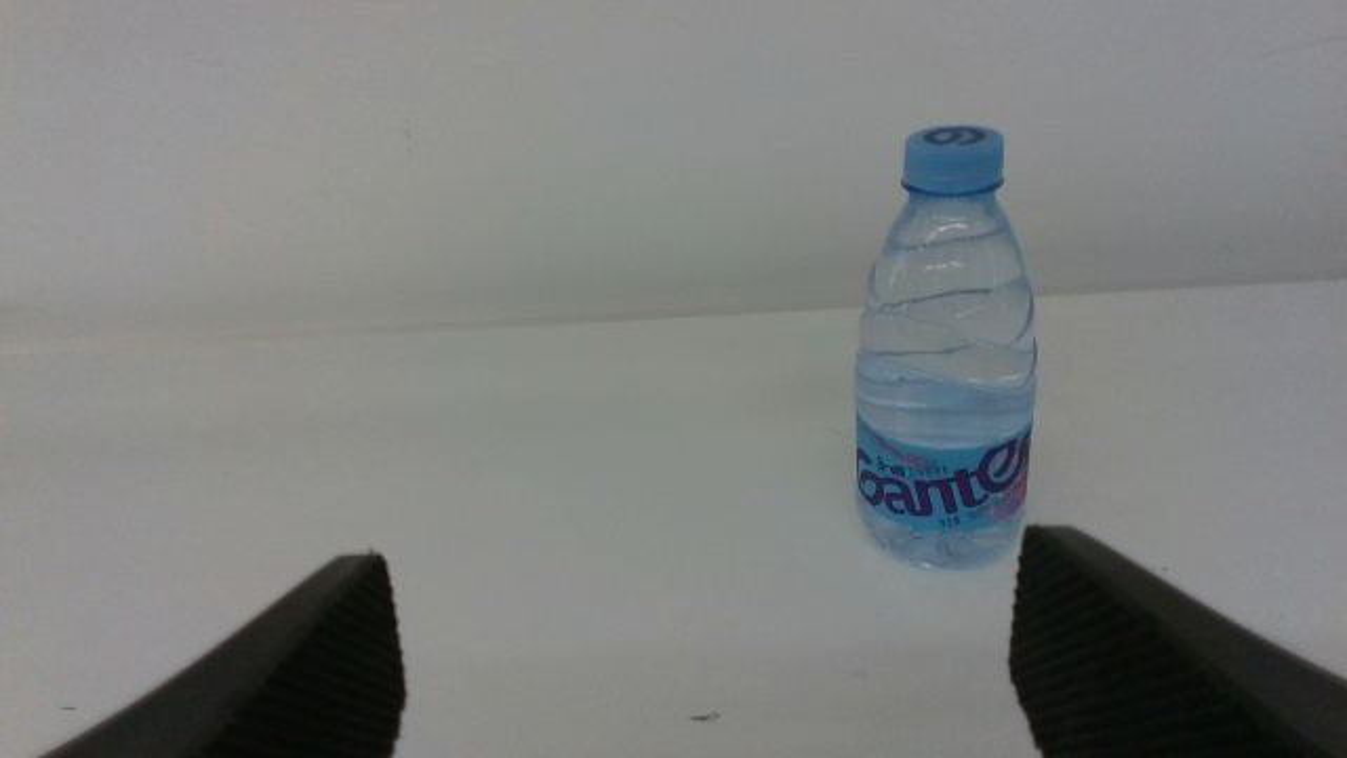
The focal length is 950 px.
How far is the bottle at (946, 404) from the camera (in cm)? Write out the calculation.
Real size ≈ 15.9 cm
Edges: (946, 127), (946, 567)
Apparent size = 567 - 127 = 440 px
Depth = focal length · real size / apparent size = 950 · 15.9 / 440 = 34.3 cm
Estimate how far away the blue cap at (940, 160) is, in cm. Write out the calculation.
Real size ≈ 3.0 cm
Edges: (906, 160), (1002, 160)
Apparent size = 1002 - 906 = 96 px
Depth = focal length · real size / apparent size = 950 · 3.0 / 96 = 29.7 cm
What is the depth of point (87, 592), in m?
0.41
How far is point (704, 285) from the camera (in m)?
0.66
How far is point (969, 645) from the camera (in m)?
0.35
